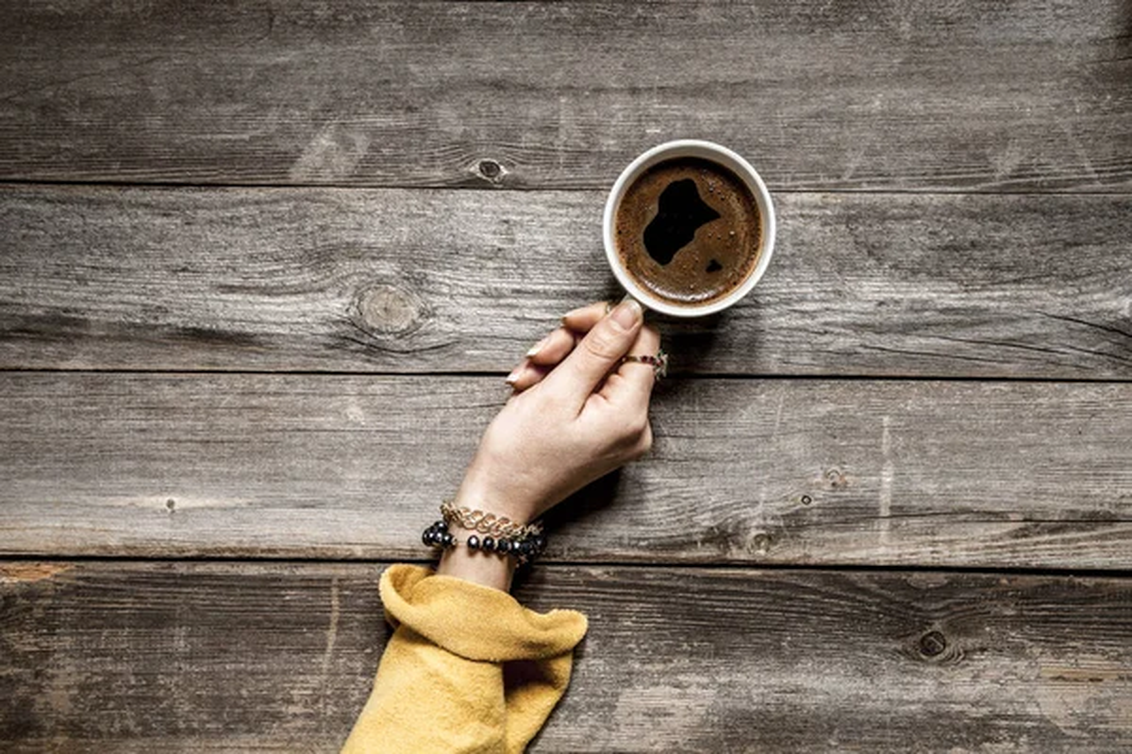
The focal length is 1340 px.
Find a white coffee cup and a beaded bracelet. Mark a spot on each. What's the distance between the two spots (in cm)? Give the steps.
White coffee cup: at (712, 157), depth: about 70.2 cm
Beaded bracelet: at (487, 543), depth: about 71.0 cm
Offset across the image: about 23.5 cm
Depth offset = 71.0 - 70.2 = 0.8 cm
Distance = sqrt(offset across the image^2 + depth offset^2) = sqrt(23.5^2 + 0.8^2) = 23.5 cm
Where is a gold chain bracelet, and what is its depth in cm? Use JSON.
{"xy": [487, 523], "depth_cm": 71.3}
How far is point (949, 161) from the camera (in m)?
0.739
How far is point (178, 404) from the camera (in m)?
0.746
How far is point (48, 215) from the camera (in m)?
0.744
